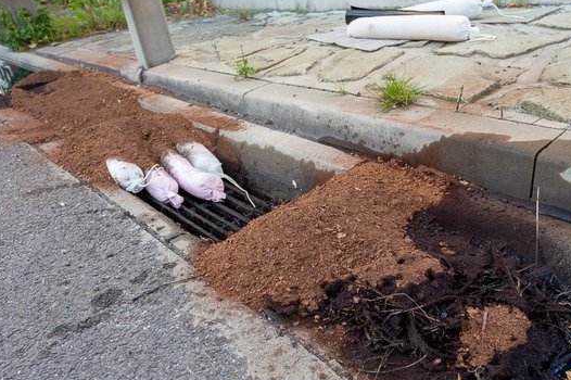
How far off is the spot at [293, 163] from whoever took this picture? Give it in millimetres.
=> approx. 1435mm
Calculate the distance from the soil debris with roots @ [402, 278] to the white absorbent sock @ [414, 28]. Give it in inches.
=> approx. 49.2in
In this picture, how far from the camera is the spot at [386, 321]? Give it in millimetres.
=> approx. 957mm
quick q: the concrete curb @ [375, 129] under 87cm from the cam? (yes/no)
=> no
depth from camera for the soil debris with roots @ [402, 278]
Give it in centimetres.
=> approx. 100.9cm
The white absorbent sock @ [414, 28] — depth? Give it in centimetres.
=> approx. 199.1cm
